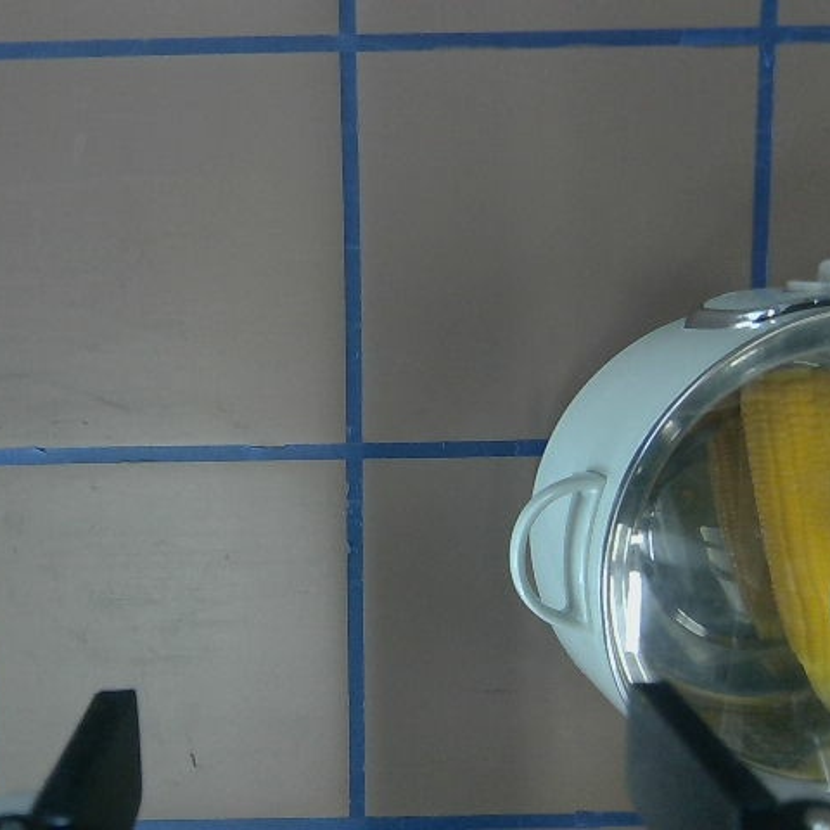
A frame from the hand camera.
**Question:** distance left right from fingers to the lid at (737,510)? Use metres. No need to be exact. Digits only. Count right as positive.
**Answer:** 0.22

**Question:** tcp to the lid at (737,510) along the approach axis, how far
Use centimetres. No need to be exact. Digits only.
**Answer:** 28

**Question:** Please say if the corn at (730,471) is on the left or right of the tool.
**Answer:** right

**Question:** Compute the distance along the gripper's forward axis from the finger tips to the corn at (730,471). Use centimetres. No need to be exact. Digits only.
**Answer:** 28

